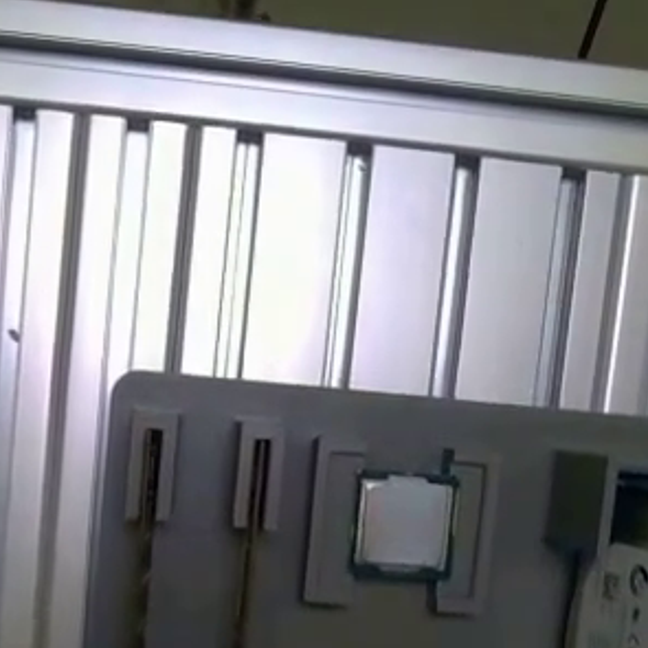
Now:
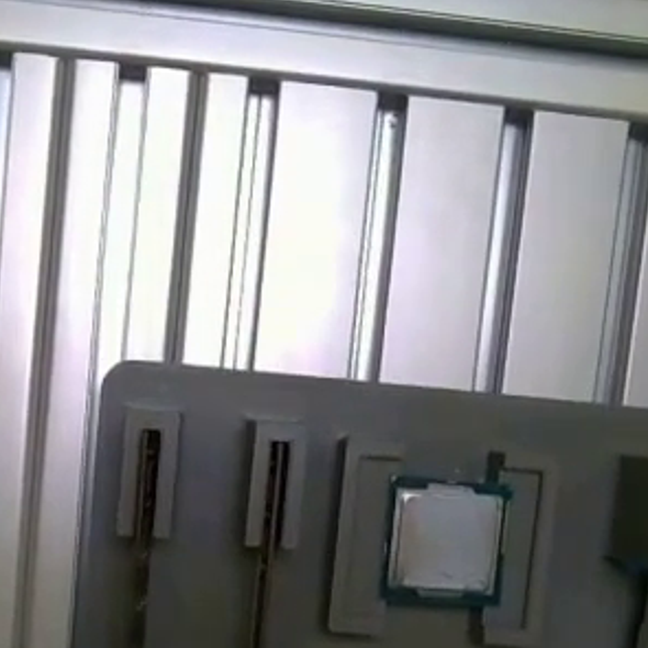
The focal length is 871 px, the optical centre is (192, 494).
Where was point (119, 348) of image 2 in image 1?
[127, 359]
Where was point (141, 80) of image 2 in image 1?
[145, 131]
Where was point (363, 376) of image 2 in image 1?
[335, 381]
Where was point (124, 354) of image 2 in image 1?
[130, 364]
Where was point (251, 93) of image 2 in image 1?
[239, 142]
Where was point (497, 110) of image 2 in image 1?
[449, 157]
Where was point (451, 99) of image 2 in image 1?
[411, 148]
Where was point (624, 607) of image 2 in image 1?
[559, 581]
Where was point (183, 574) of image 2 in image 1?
[181, 553]
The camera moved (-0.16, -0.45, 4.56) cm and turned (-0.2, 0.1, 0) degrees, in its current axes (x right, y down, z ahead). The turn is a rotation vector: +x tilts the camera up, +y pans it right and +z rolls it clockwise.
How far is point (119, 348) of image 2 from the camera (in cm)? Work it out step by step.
Same point in image 1: (127, 359)
Lens distortion: small
Corrected for the turn = (127, 359) rotated by (0.2, -0.1, 0) degrees = (125, 356)
Shift in y = 356 - 348 = 8 px, too small to triangulate
Depth ≈ 26.7 cm
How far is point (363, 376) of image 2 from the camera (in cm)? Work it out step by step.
Same point in image 1: (335, 381)
Lens distortion: small
Corrected for the turn = (335, 381) rotated by (0.2, -0.1, 0) degrees = (334, 378)
Shift in x = 334 - 363 = -29 px
Pixels from centre = 334 - 192 = 142 px
Depth = (focal length · move right - pixels from centre · move ahead) / shift = (871 · (-0.16) - 142 · 4.56) / (-29) = (-139.36 - 647.52) / (-29) = -786.88 / (-29) = 27.1 cm
